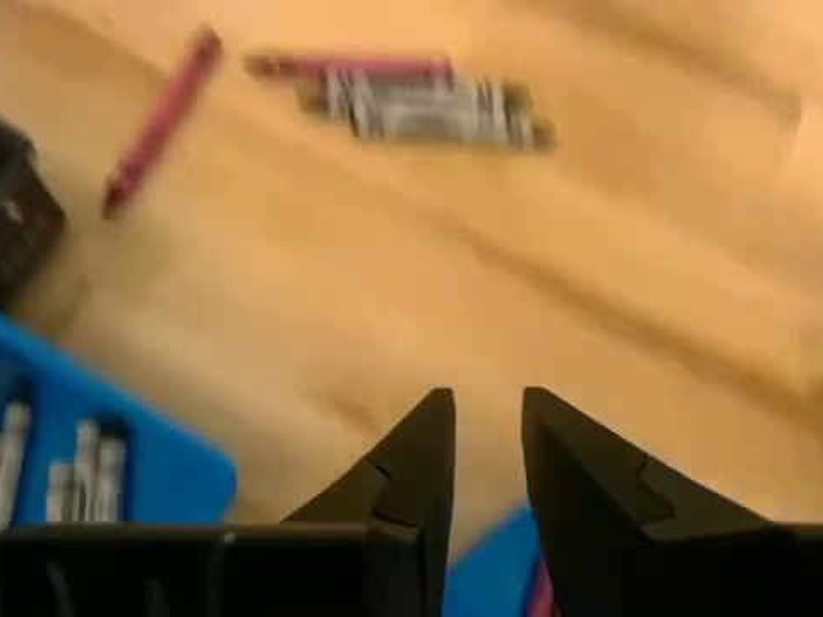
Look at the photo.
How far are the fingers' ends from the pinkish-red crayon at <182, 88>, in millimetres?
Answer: about 210 mm
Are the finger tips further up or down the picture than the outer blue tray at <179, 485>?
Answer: up
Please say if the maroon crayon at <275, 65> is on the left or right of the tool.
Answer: left
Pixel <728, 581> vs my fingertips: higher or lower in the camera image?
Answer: lower
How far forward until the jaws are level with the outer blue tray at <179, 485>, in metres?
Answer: about 0.074 m
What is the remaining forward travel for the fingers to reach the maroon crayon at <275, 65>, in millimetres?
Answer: about 173 mm
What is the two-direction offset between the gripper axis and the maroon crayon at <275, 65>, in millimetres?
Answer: left: 85 mm, then up: 71 mm
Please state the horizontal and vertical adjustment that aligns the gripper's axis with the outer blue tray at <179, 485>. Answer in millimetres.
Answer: left: 108 mm, then down: 77 mm
